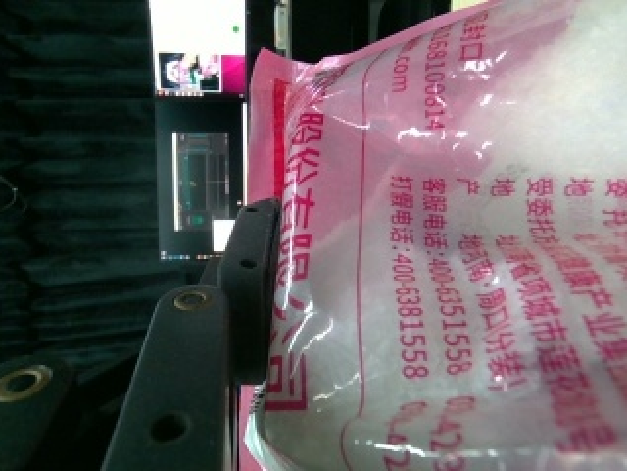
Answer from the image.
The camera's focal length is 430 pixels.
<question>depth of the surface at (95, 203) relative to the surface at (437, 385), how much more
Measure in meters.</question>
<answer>Approx. 2.148 meters.</answer>
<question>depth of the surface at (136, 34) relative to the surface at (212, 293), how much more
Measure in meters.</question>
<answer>Approx. 2.082 meters.</answer>
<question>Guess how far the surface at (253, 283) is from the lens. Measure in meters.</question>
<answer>Approx. 0.089 meters.</answer>
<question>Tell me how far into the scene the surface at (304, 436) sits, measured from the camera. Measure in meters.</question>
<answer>Approx. 0.076 meters.</answer>
